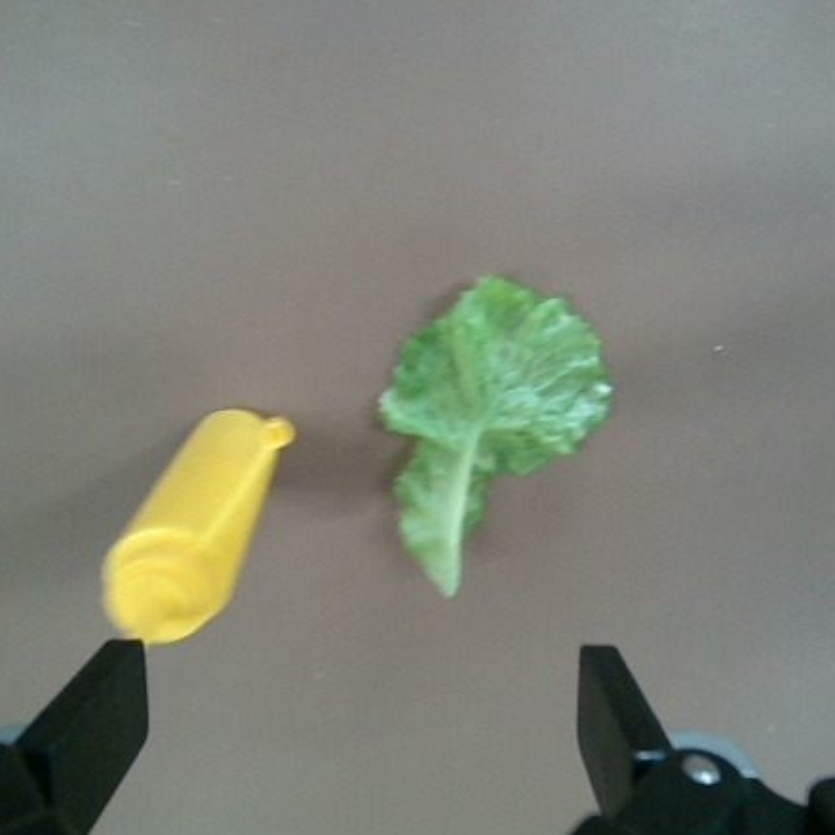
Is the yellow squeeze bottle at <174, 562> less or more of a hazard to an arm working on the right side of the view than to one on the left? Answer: less
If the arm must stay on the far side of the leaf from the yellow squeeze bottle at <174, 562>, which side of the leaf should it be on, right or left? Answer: right
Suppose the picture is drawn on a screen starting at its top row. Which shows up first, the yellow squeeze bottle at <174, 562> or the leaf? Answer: the leaf
